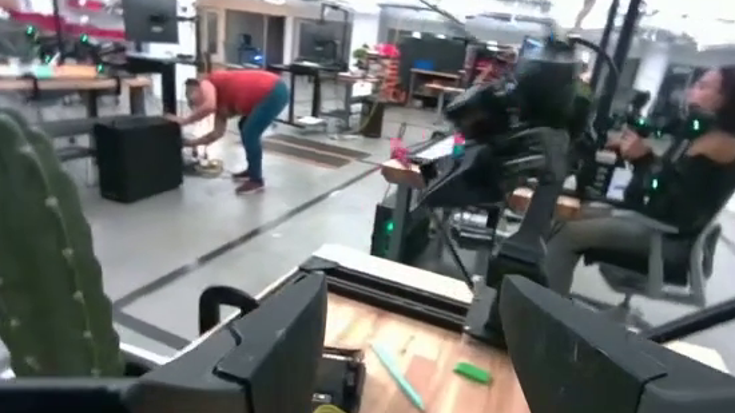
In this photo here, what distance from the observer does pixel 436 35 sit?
5.112 m

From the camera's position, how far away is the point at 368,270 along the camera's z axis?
854 mm

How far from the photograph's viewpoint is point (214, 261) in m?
2.617

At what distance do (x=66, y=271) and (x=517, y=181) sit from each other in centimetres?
41.9

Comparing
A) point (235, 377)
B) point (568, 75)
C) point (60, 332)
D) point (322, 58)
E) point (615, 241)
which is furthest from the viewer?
point (322, 58)

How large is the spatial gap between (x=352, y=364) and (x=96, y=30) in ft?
14.253

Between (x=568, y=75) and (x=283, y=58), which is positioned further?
(x=283, y=58)

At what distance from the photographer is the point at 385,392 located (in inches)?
22.27

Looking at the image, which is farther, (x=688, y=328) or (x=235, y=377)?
(x=688, y=328)

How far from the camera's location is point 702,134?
1.443 m

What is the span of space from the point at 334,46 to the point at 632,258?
4.610 meters

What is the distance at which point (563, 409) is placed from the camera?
75 mm

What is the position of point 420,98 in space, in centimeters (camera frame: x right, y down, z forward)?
(65.2, -132.9, 534.7)

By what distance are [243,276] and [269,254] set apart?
0.304m

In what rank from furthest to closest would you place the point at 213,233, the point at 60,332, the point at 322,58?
the point at 322,58
the point at 213,233
the point at 60,332

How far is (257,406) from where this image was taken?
0.063m

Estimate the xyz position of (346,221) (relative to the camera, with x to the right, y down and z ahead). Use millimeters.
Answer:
(-161, 117, 3423)

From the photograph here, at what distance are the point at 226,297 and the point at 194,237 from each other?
2.391 metres

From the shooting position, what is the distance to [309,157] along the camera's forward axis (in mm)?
5069

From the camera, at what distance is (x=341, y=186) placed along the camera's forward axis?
421.3 centimetres

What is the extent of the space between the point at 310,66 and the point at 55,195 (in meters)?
5.547

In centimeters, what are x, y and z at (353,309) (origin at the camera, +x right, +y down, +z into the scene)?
(-2.4, 17.8, 74.5)

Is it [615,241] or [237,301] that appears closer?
[237,301]
